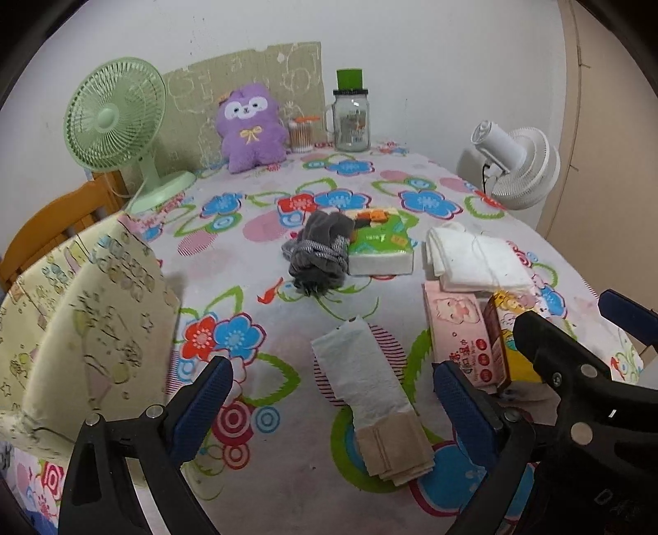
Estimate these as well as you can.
**How far into the scene is pixel x=271, y=311, counting from the camera in millimeters? Use a full sentence.**
The camera sees pixel x=271, y=311 at a depth of 182mm.

**Find the depth of the flowered counter at x=263, y=263. Use millimeters. Use a full sentence.**
The estimated depth of the flowered counter at x=263, y=263 from the camera is 223mm.

**Give me the depth of pixel x=408, y=308. Use millimeters. Use a full sentence.**
The estimated depth of pixel x=408, y=308 from the camera is 176mm.

**Which of the two, pixel x=471, y=239 or the folded white-and-beige cloth at x=376, y=397, is further from the camera? Use a full sentence.**
Comparing the folded white-and-beige cloth at x=376, y=397 and pixel x=471, y=239, the more distant object is pixel x=471, y=239.

